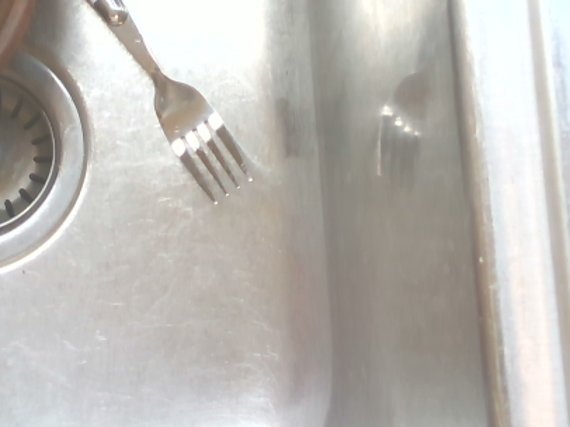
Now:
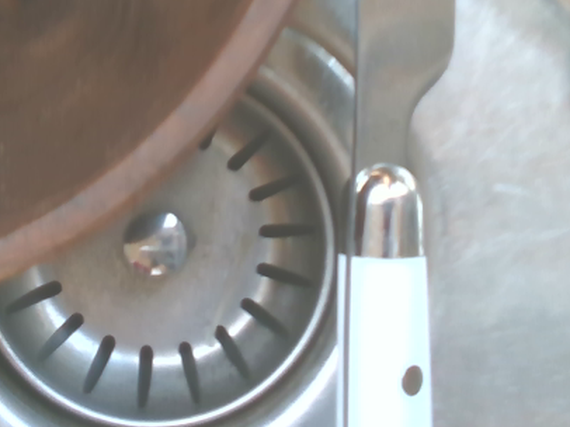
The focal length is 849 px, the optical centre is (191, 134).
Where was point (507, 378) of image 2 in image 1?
[109, 222]
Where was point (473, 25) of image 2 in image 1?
[117, 73]
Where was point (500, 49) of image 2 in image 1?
[126, 85]
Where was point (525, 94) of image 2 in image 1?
[134, 105]
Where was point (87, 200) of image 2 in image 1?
out of view
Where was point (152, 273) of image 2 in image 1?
out of view
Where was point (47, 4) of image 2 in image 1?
out of view
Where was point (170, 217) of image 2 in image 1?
out of view
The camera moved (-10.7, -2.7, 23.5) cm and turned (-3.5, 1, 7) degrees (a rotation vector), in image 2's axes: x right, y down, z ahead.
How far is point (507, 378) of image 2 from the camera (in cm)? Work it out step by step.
In image 1: (109, 222)
Lens distortion: small
With the camera's turn undone = (109, 222) rotated by (3.5, -1, -7) degrees = (103, 180)
Shift in x = 103 - 507 = -404 px
Pixels from centre = 103 - 191 = -88 px
Depth = (focal length · move right - pixels from centre · move ahead) / shift = (849 · (-10.7) - (-88) · 23.5) / (-404) = (-9084.3 - (-2068)) / (-404) = -7016.3 / (-404) = 17.4 cm
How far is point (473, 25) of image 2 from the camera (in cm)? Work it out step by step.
In image 1: (117, 73)
Lens distortion: small
With the camera's turn undone = (117, 73) rotated by (3.5, -1, -7) degrees = (91, 31)
Shift in x = 91 - 473 = -382 px
Pixels from centre = 91 - 191 = -100 px
Depth = (focal length · move right - pixels from centre · move ahead) / shift = (849 · (-10.7) - (-100) · 23.5) / (-382) = (-9084.3 - (-2350)) / (-382) = -6734.3 / (-382) = 17.6 cm
